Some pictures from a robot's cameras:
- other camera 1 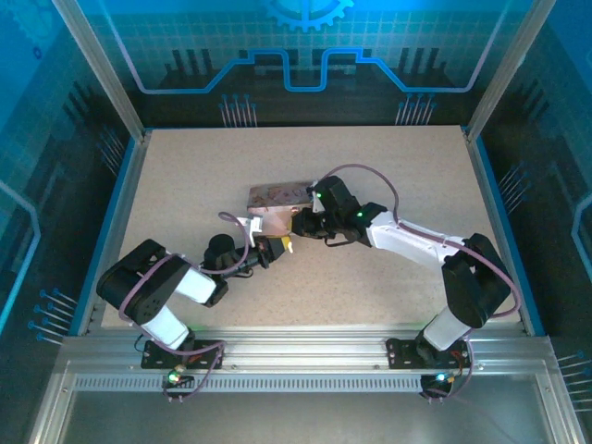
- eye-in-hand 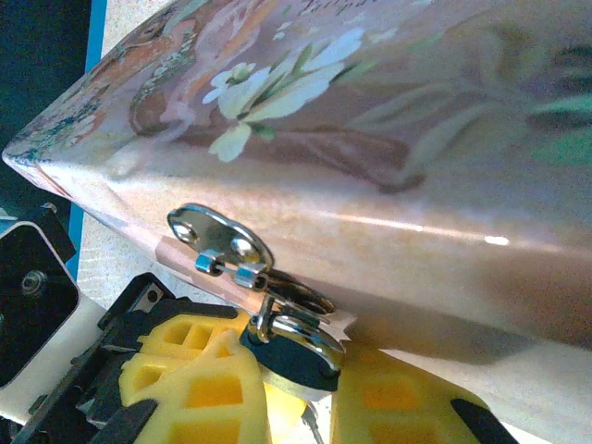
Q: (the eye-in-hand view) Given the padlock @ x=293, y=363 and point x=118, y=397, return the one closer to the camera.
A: the padlock @ x=293, y=363
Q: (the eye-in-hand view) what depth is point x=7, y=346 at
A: ~115 millimetres
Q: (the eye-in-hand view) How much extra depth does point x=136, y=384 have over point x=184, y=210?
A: ~62 millimetres
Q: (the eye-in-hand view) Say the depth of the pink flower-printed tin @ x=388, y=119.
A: ~47 millimetres
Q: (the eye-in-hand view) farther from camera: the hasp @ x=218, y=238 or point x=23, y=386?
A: point x=23, y=386
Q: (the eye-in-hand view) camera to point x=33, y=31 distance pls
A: ~497 millimetres
